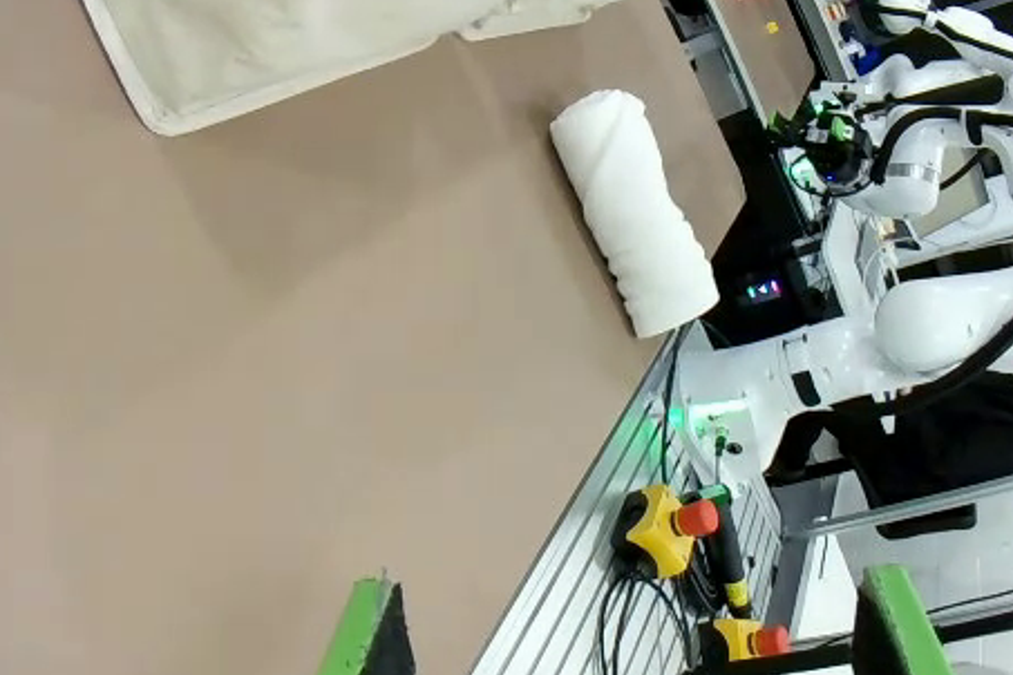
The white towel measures 2.9 inches across.
